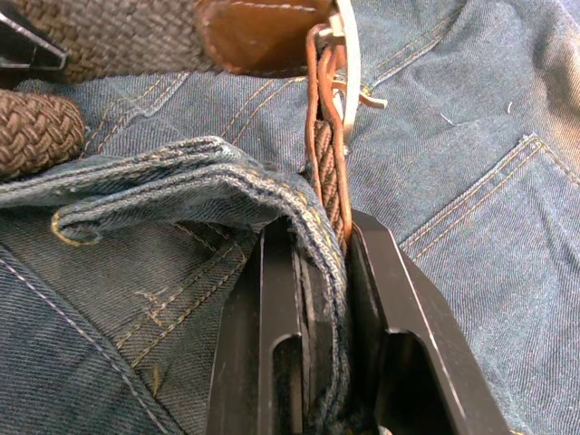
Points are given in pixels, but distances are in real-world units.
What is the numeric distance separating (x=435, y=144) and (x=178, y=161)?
5.73 inches

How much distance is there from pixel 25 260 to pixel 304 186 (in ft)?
0.291

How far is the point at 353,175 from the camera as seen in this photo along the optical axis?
6.26 inches

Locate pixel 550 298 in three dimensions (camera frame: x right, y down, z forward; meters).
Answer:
(0.117, 0.038, 0.158)

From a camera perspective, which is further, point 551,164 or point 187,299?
point 551,164

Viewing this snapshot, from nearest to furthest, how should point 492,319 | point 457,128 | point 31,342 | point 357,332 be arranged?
point 357,332
point 31,342
point 492,319
point 457,128

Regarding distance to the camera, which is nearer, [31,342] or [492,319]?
[31,342]

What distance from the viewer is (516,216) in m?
0.175

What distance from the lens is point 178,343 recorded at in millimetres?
101

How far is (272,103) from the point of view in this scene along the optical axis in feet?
0.537

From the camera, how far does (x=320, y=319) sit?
63 millimetres

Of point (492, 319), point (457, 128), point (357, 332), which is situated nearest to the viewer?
point (357, 332)

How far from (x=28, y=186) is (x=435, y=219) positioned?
0.493ft

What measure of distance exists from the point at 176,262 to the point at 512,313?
138 mm

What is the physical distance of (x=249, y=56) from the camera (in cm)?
9.5

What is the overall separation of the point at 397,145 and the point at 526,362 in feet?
0.350

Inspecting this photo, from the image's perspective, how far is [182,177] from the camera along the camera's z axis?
0.073m

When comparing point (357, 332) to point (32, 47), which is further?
point (32, 47)

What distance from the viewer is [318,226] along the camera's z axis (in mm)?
67

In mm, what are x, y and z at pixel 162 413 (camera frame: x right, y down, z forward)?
(-34, 53, 93)

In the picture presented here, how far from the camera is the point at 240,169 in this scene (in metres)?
0.071

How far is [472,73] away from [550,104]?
2.01 inches

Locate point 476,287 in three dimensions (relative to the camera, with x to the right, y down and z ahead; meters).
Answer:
(0.080, 0.032, 0.151)
